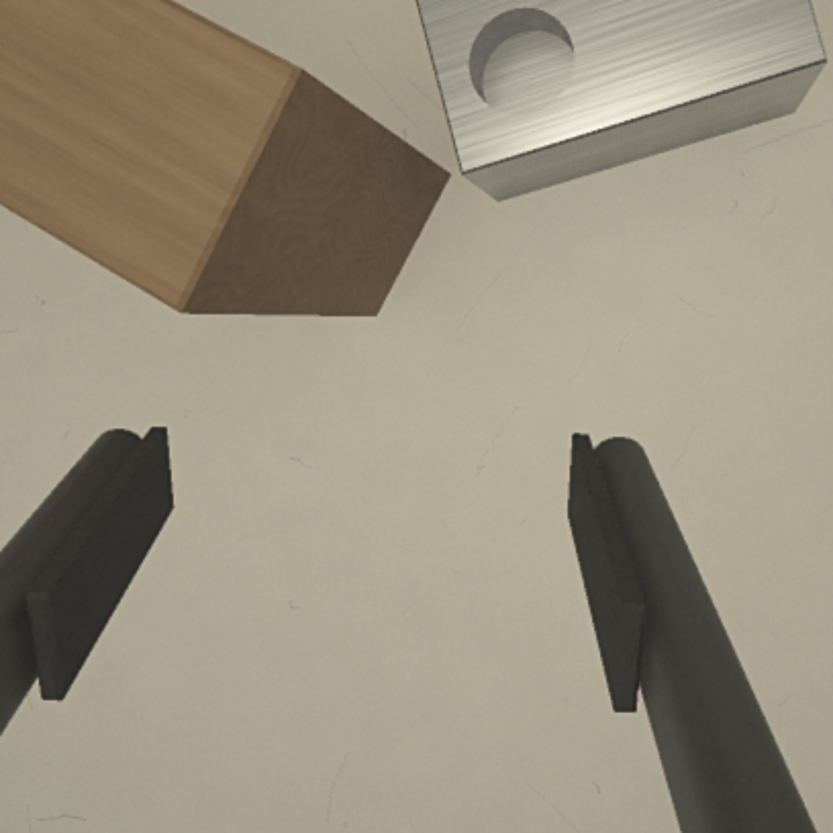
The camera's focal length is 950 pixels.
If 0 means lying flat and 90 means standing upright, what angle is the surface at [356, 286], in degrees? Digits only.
90
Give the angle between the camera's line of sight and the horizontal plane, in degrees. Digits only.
75
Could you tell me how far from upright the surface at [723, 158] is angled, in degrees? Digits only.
90
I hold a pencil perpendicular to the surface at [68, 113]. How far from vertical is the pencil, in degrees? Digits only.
0
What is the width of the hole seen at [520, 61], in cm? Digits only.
2
